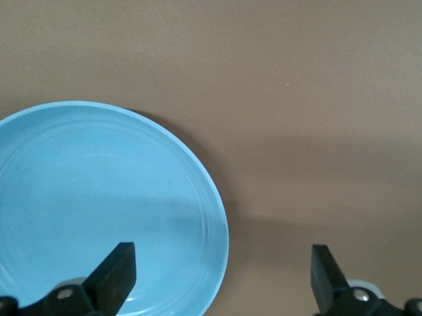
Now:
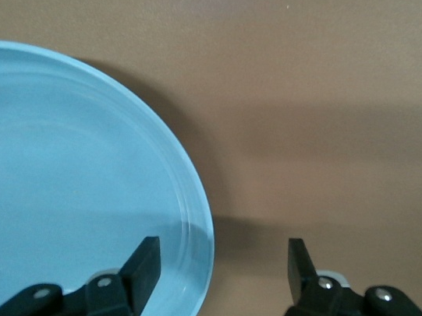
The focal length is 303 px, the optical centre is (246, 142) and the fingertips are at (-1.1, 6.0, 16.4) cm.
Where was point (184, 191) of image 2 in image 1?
[205, 195]
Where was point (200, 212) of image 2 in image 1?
[216, 210]
